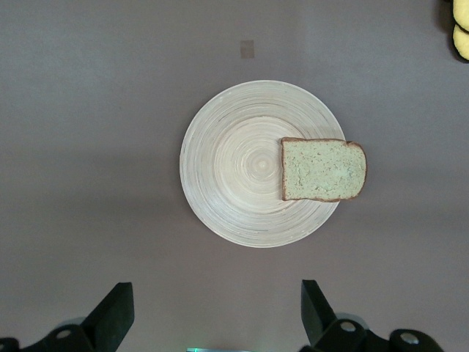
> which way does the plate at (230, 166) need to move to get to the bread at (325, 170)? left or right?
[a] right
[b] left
[a] right
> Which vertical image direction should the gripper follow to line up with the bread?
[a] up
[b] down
[a] up
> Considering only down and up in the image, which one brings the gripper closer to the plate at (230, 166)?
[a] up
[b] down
[a] up
